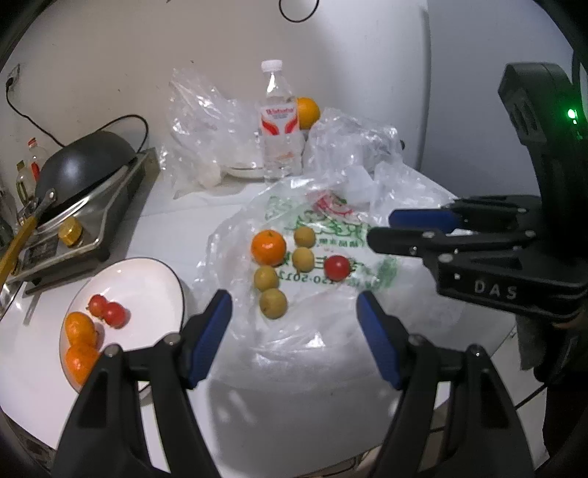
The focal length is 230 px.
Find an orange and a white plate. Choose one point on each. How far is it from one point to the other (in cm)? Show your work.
Orange: at (268, 244), depth ≈ 23.7 cm
White plate: at (142, 284), depth ≈ 21.6 cm
Offset across the image ≈ 15.7 cm
Depth offset = 23.7 - 21.6 = 2.1 cm
Distance = √(offset across the image² + depth offset²) = √(15.7² + 2.1²) = 15.8 cm
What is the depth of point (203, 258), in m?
0.27
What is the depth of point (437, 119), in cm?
48.0
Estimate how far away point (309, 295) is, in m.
0.22
